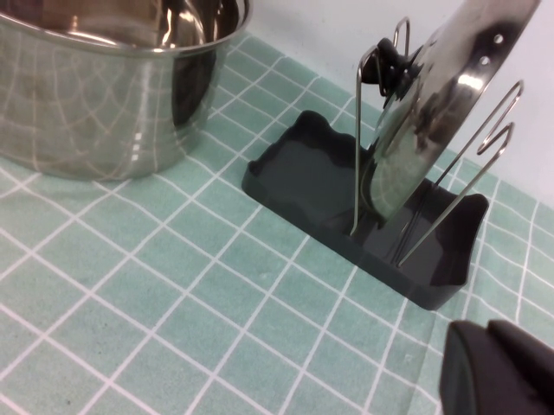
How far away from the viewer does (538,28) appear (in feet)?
1.633

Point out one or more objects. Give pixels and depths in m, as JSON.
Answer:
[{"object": "lid", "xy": [432, 105], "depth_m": 0.319}, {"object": "rack", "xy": [320, 186], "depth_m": 0.495}]

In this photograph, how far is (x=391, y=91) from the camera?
406 millimetres

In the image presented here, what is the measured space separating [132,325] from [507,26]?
0.286 meters

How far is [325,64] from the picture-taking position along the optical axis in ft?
2.044

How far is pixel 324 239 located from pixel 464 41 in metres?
0.190

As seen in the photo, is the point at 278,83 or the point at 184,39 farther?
the point at 278,83

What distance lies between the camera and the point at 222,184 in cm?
44.9

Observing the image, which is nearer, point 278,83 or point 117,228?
point 117,228

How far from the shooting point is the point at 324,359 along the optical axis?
0.369 meters

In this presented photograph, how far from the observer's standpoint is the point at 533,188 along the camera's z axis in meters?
0.595

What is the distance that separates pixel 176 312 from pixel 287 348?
81 mm

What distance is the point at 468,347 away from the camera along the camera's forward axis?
101 millimetres

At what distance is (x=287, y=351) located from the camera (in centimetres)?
36.3

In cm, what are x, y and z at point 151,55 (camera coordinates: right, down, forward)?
(-7.5, -9.9, 31.9)

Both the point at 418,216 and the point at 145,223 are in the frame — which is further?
the point at 418,216

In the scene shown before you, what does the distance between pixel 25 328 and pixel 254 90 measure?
0.344m

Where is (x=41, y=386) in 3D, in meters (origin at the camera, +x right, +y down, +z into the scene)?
(-0.131, 0.094, 0.297)
